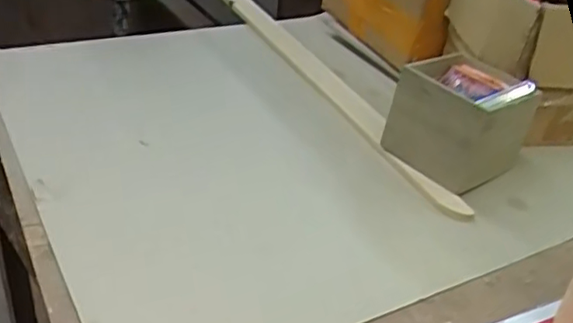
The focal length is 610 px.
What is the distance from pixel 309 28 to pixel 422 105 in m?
0.46

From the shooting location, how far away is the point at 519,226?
2.290 feet

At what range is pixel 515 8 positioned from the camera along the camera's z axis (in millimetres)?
712

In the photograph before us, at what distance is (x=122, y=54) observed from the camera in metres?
0.94

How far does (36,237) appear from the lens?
599 mm

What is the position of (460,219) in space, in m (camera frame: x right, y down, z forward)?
(0.200, 0.066, 0.695)

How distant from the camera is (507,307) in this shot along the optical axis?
1.924 feet

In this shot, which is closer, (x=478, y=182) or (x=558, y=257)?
(x=558, y=257)

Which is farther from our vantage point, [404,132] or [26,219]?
[404,132]

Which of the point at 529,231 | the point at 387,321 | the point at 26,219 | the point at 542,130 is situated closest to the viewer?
the point at 387,321

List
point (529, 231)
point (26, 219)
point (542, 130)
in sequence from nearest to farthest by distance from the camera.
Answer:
point (26, 219)
point (529, 231)
point (542, 130)

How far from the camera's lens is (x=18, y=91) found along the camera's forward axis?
0.95 metres

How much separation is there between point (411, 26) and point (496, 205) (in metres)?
0.33

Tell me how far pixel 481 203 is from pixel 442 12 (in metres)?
0.32

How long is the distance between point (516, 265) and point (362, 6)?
0.53m

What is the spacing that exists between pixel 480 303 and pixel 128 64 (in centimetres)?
63.9

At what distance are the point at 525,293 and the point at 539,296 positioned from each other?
0.53 inches

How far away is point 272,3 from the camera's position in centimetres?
282.2

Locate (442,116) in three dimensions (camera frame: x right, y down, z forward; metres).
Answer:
(0.181, -0.052, 0.707)

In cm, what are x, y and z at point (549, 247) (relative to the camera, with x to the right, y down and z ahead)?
(29.1, 9.5, 67.3)

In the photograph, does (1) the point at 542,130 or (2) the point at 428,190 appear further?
(1) the point at 542,130

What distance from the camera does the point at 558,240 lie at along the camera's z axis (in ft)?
2.21

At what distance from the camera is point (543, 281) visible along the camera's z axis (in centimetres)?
62.6
